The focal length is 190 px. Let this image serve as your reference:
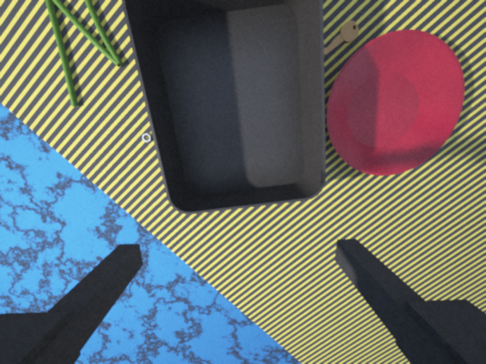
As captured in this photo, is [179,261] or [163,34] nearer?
[163,34]

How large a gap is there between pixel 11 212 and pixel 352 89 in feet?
4.85

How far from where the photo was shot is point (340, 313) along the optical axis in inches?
12.21

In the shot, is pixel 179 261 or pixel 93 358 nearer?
pixel 179 261

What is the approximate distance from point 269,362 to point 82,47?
167.0 centimetres

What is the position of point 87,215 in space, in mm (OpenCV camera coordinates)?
(-776, 169, 934)

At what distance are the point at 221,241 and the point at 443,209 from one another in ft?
1.06

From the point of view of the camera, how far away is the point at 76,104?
224 millimetres

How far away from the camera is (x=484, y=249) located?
0.933 ft

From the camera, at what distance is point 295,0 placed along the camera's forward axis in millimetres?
191

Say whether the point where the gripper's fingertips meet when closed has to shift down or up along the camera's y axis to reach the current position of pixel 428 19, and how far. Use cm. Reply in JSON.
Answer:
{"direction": "up", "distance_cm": 22.2}

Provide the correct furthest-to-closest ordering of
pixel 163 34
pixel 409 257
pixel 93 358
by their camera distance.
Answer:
pixel 93 358, pixel 409 257, pixel 163 34

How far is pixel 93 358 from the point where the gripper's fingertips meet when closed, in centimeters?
175.9

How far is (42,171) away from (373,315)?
131.9 cm

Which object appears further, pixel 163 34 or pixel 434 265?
pixel 434 265

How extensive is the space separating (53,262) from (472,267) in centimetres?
156.4

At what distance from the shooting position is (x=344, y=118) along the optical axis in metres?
0.23

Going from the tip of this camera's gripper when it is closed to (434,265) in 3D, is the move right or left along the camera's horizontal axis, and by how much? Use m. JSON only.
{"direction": "right", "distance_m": 0.298}

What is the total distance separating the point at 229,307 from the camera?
1082 mm

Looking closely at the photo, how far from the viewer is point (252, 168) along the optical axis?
24.6 cm

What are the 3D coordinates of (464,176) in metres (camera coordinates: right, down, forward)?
(0.304, -0.007, 0.256)

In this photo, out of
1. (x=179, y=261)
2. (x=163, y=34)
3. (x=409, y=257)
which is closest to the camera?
(x=163, y=34)

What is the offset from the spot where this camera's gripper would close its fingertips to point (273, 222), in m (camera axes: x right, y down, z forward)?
(0.045, 0.020, 0.165)

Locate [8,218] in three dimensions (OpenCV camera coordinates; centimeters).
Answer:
(-116.8, 18.4, 93.2)

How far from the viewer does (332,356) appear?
0.33 m

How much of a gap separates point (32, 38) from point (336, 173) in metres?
0.40

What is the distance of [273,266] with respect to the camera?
28.7 cm
